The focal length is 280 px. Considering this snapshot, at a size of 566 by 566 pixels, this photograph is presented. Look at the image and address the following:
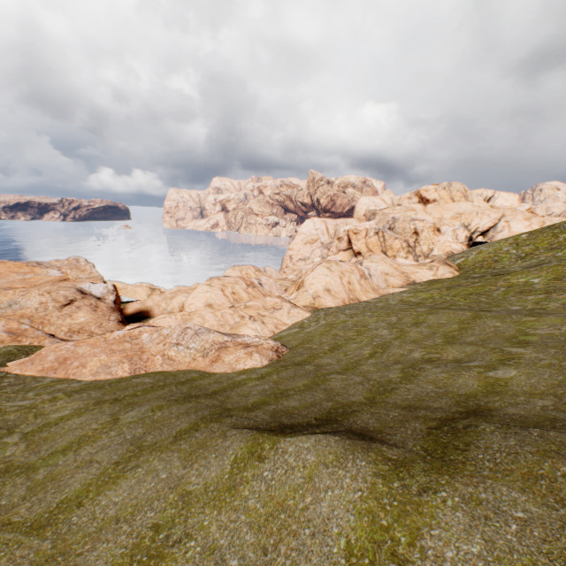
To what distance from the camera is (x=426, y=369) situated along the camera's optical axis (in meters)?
13.4

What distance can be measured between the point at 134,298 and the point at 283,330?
45118 mm

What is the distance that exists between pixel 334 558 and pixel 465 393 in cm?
834

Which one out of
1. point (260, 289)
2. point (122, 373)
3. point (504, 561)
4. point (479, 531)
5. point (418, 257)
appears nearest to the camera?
point (504, 561)

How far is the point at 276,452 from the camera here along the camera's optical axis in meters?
6.19

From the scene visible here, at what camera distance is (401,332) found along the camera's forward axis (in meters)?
20.3

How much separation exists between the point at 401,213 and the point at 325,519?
8027cm

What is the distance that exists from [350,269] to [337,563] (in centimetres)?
3772

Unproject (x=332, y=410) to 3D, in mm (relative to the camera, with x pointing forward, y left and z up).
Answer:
(9633, -1701, -4350)

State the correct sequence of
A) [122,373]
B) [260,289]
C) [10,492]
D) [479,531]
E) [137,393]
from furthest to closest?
[260,289] > [122,373] > [137,393] > [10,492] > [479,531]

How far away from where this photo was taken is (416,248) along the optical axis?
235 ft

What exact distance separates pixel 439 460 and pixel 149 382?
14.5 m

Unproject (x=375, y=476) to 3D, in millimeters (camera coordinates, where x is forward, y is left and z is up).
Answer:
(5223, -1706, -3566)

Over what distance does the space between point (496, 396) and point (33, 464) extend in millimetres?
15261

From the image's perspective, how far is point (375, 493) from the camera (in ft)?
15.9

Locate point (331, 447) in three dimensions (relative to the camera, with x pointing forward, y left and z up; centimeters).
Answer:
(597, -102, -346)

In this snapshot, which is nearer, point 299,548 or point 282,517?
point 299,548

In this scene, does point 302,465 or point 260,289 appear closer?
point 302,465

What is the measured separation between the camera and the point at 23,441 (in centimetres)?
1044

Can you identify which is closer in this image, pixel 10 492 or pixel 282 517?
pixel 282 517

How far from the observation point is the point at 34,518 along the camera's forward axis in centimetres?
670

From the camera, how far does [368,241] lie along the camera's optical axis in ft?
249

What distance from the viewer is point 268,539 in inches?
190
